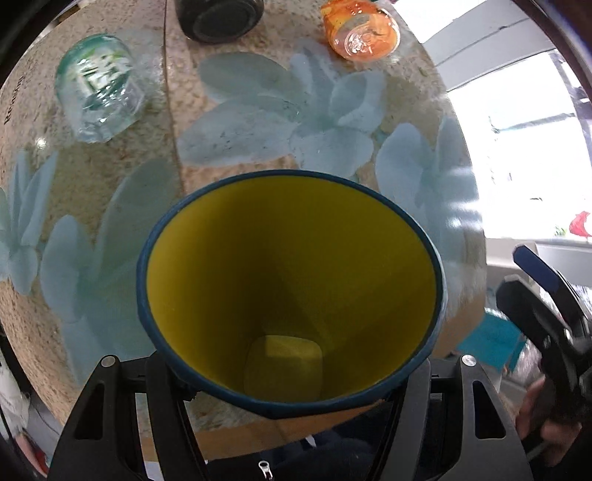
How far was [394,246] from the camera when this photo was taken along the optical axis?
0.071 meters

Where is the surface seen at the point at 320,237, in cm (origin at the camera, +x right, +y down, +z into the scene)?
(1.1, -0.3, 8.6)

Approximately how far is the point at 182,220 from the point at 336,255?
5.7 cm

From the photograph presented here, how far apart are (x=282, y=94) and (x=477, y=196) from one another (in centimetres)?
26.7

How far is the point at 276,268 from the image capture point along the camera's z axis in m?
0.098

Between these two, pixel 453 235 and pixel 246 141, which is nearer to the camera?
pixel 246 141

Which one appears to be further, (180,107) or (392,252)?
(180,107)

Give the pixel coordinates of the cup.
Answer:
(292, 296)

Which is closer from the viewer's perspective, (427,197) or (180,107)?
(180,107)

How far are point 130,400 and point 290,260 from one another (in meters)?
0.090

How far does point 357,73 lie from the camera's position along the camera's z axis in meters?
0.166

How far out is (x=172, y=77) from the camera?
12.7 cm

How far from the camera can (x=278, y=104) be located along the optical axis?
5.95 inches

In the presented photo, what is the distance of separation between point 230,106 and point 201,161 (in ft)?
0.162

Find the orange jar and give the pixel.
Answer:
(360, 31)

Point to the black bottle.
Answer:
[218, 18]

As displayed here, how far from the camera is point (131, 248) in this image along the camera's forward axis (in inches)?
5.24

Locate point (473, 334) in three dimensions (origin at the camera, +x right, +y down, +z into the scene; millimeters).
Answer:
(277, 135, 243)

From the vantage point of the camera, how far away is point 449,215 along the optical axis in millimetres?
204

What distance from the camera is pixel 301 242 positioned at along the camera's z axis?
89 mm

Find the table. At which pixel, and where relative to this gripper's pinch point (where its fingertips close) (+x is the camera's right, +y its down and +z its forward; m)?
(240, 133), offset (-0.036, -0.116, 0.016)
